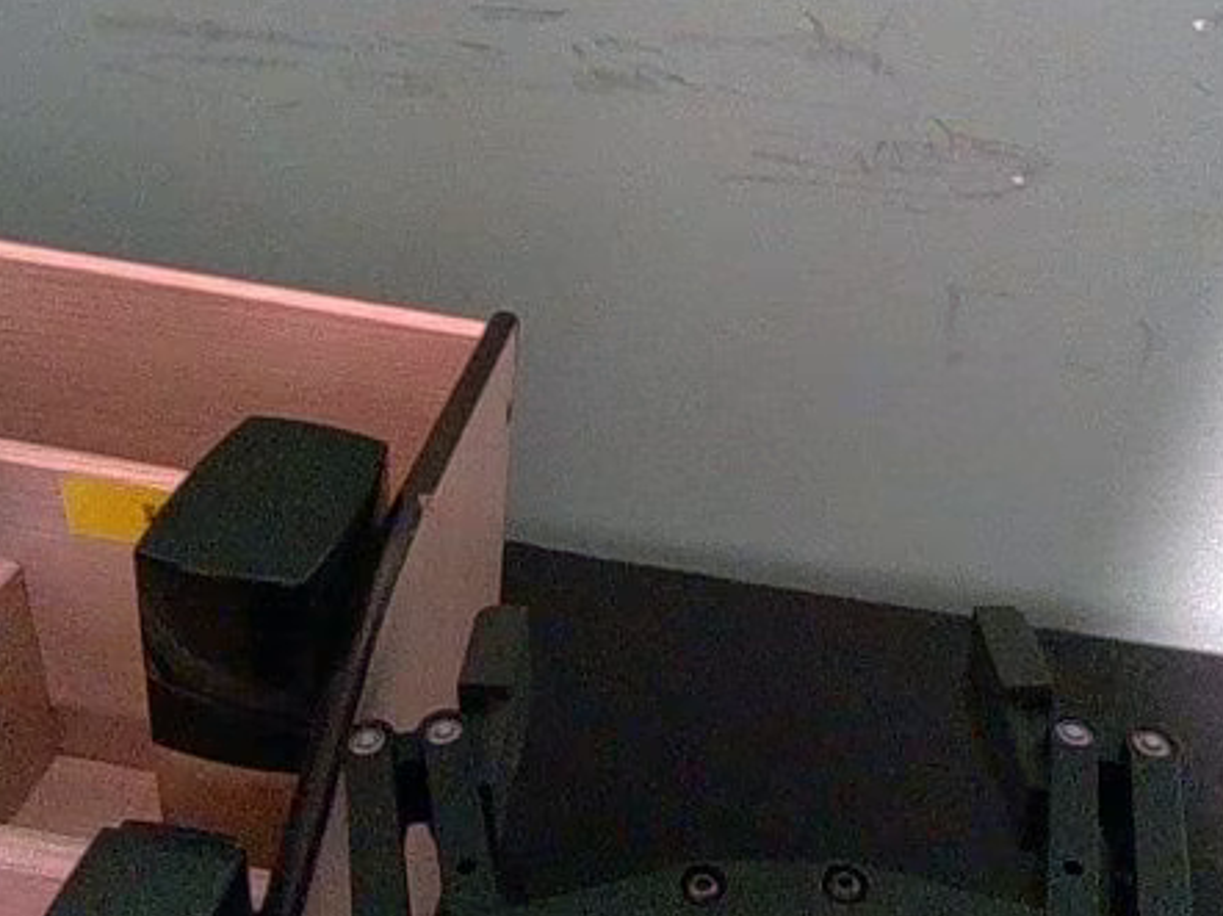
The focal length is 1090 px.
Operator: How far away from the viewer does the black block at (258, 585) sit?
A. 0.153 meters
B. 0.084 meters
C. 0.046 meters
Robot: A
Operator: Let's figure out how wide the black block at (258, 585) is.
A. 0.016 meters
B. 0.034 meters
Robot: B
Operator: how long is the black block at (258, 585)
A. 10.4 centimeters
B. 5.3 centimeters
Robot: B
